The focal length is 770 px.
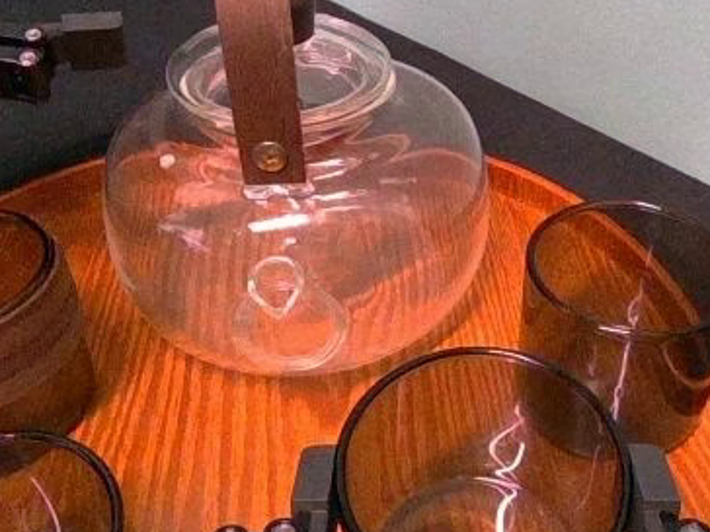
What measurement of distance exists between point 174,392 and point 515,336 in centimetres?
12.5

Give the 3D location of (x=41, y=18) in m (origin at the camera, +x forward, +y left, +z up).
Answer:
(0.586, 0.226, 0.182)

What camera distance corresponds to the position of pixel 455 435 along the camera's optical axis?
0.200 metres

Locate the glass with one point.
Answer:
(482,464)

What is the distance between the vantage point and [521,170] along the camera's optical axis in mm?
353

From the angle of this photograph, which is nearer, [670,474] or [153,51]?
[670,474]

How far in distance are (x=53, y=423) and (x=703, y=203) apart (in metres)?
0.293

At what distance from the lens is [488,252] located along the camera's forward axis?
329 millimetres

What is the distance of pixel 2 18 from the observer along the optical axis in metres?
0.589

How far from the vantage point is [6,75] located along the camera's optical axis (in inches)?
9.90

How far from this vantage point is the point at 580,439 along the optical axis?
18.2 cm

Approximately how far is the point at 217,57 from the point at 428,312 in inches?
4.58

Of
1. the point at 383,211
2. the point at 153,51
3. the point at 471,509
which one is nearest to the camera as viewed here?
the point at 471,509

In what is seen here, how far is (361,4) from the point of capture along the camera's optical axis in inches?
22.58

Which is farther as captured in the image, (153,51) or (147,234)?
(153,51)

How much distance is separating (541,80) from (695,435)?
0.875ft

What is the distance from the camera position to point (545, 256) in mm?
248

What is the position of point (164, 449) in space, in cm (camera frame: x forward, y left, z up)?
(26.3, 6.1, -6.0)
